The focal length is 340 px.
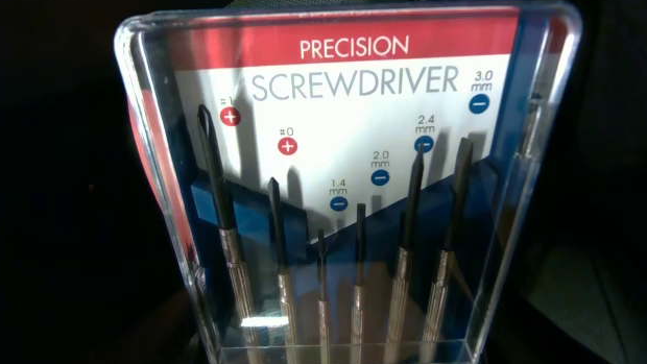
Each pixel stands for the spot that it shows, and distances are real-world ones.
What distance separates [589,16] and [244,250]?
0.358 feet

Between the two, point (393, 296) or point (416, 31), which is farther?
point (393, 296)

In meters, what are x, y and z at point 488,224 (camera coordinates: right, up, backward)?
(0.033, -0.008, -0.067)

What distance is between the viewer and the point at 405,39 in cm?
5.3

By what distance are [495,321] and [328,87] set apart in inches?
2.22

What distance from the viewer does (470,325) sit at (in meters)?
0.073

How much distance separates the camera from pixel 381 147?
2.45 inches

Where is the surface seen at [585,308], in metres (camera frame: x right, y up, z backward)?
(0.096, -0.046, -0.124)

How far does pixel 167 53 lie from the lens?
0.176 feet

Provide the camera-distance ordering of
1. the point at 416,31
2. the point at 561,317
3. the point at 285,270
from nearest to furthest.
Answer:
the point at 416,31 < the point at 285,270 < the point at 561,317

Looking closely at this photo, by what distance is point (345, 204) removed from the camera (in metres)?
0.067

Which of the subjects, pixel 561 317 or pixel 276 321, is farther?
pixel 561 317

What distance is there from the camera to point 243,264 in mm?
73

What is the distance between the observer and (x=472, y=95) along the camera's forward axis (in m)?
0.058

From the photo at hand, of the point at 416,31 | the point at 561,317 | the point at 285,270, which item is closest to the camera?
the point at 416,31

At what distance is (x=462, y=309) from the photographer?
7.5cm

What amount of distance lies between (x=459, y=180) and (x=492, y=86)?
1.8cm

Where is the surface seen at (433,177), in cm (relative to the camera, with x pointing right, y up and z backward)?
(2.1, 0.1, -6.5)

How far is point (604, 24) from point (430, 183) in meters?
0.075

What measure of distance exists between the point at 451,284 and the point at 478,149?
32 mm

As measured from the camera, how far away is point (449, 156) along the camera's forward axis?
2.48 inches

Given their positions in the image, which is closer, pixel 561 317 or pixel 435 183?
pixel 435 183
